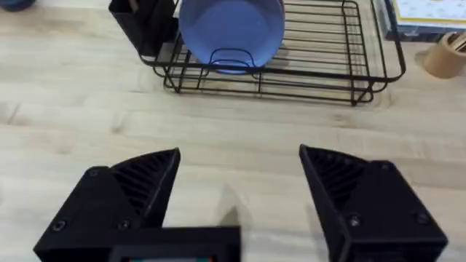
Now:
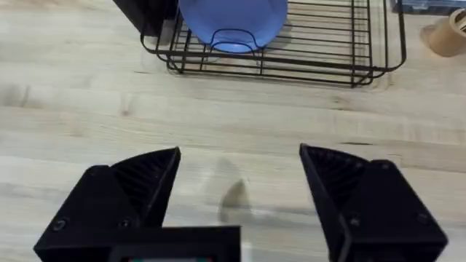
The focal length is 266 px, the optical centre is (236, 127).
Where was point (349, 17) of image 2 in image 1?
[344, 42]
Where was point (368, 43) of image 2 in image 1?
[364, 64]
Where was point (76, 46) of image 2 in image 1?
[74, 67]
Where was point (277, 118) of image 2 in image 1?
[276, 136]
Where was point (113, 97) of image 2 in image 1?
[105, 114]
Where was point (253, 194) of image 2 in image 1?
[253, 217]
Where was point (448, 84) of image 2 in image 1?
[449, 102]
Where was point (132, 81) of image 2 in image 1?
[127, 99]
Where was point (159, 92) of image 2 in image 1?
[154, 110]
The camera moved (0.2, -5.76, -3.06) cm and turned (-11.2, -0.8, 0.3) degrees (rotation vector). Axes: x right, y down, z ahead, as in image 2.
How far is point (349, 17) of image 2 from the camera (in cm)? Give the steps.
Same point in image 1: (344, 42)
Lens distortion: small
Without the rotation = (344, 42) rotated by (11.2, 0.8, -0.3) degrees = (358, -21)
Shift in y = -21 - 17 = -38 px
Pixels from centre = -21 - 127 = -148 px
Depth = (focal length * move down - pixels from centre * move ahead) / shift = (266 * (-5.76) - (-148) * (-3.06)) / (-38) = (-1532.16 - 452.88) / (-38) = -1985.04 / (-38) = 52.2 cm
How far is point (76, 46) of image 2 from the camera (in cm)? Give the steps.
Same point in image 1: (74, 67)
Lens distortion: small
Without the rotation = (74, 67) rotated by (11.2, 0.8, -0.3) degrees = (68, 11)
Shift in y = 11 - 46 = -35 px
Pixels from centre = 11 - 127 = -116 px
Depth = (focal length * move down - pixels from centre * move ahead) / shift = (266 * (-5.76) - (-116) * (-3.06)) / (-35) = (-1532.16 - 354.96) / (-35) = -1887.12 / (-35) = 53.9 cm
